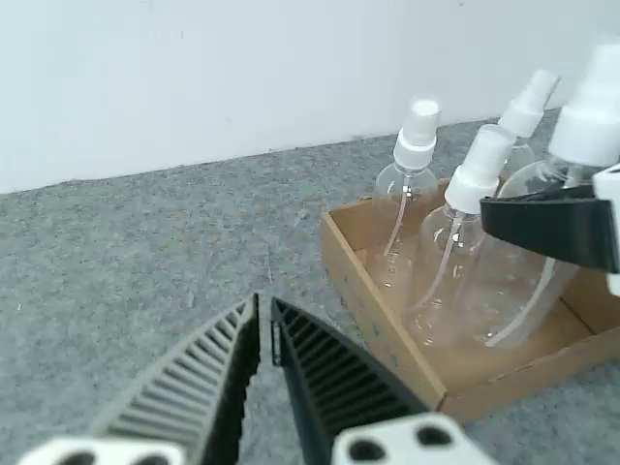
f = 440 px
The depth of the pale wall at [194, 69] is 38.9 cm.
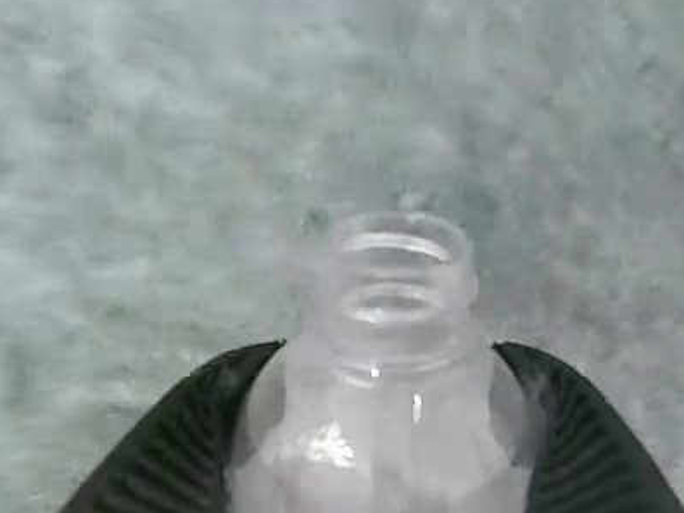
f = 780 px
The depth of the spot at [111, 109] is 15.7 cm.
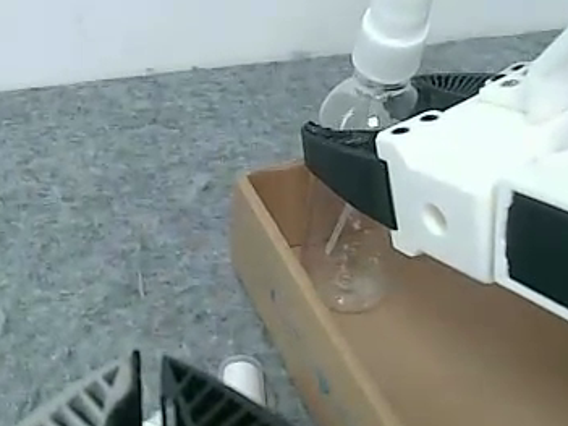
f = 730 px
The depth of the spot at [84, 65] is 42.4 cm.
